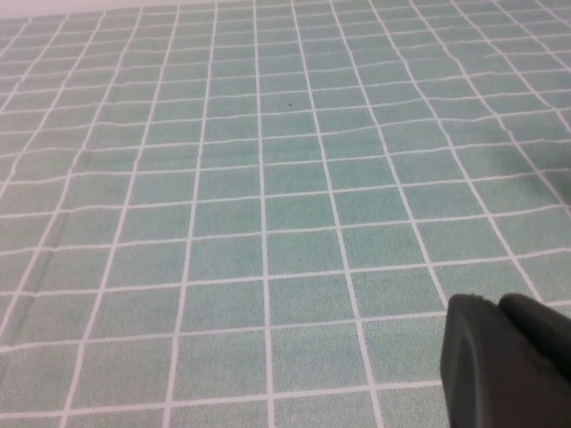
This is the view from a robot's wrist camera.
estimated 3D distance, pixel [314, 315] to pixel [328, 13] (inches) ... 17.4
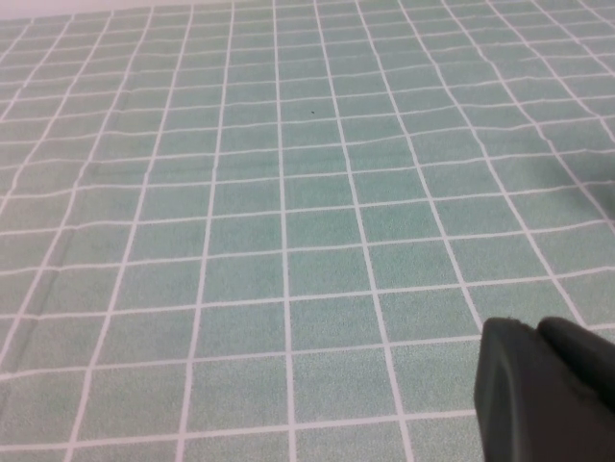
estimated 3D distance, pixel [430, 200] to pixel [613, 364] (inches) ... 10.6
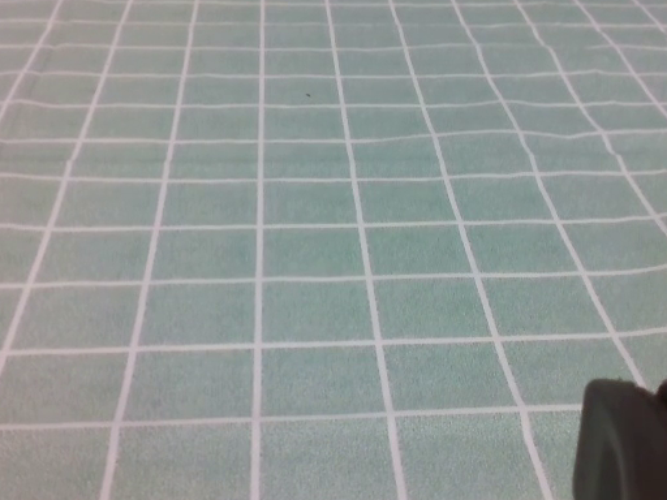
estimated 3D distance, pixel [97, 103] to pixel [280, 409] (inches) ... 9.7
